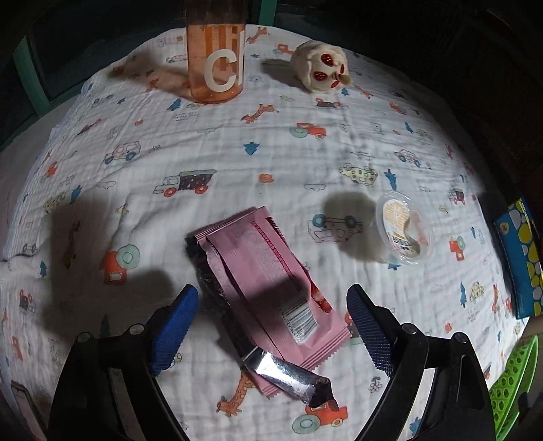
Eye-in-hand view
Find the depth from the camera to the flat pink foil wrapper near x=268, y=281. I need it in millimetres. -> Around 132 millimeters
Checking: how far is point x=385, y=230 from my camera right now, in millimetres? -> Around 142 millimeters
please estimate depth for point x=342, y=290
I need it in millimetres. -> Around 155 millimeters
